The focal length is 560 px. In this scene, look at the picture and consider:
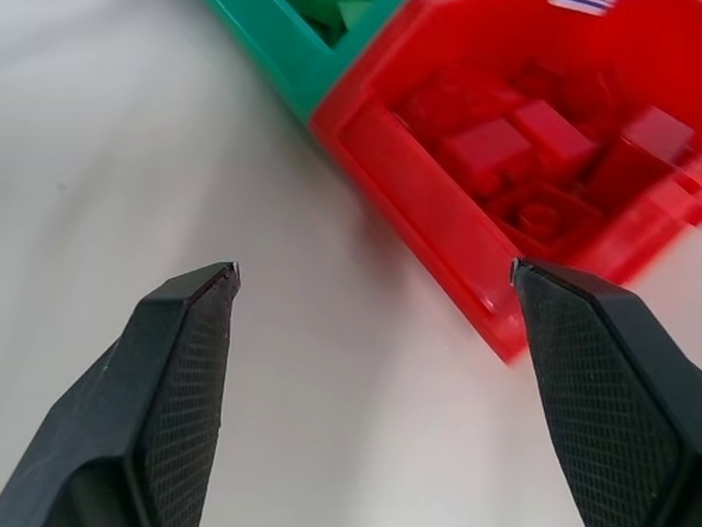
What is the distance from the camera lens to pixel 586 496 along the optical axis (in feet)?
0.253

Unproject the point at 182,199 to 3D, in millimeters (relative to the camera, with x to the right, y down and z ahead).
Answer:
(-68, -26, 225)

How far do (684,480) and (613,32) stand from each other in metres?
0.269

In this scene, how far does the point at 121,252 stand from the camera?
0.684ft

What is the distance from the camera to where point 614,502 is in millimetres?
70

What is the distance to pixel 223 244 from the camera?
216 millimetres

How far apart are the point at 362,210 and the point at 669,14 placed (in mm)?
173

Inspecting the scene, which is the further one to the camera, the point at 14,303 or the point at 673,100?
the point at 673,100

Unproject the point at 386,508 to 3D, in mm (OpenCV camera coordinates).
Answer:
(11, 75, 174)

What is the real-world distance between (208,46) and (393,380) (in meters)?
0.191

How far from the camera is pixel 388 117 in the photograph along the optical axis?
20.3 cm

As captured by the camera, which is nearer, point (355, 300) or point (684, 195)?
point (684, 195)

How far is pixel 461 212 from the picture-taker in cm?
18.9

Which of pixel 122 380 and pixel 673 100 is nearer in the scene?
pixel 122 380

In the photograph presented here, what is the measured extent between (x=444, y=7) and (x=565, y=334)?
0.154m

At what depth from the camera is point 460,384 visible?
0.656ft

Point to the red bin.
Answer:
(695,67)

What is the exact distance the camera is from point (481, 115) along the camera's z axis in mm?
216
